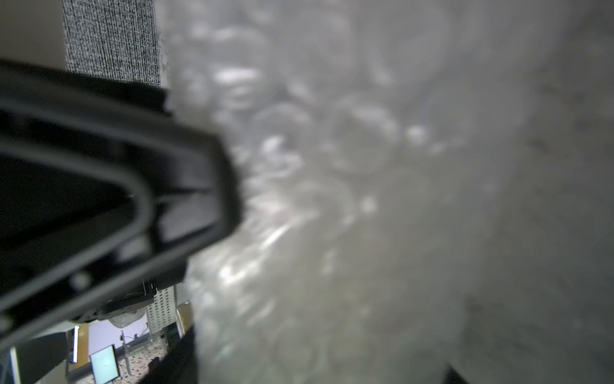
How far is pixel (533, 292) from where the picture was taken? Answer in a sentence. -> The distance between the lens and pixel (533, 292) is 61 millimeters.
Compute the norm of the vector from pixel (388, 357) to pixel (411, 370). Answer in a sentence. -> The actual distance between pixel (388, 357) and pixel (411, 370) is close to 9 millimeters.
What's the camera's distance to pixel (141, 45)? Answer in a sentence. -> Pixel (141, 45) sits 461 millimeters from the camera.
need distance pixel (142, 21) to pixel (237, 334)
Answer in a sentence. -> In the real scene, pixel (142, 21) and pixel (237, 334) are separated by 606 millimeters, point to point.
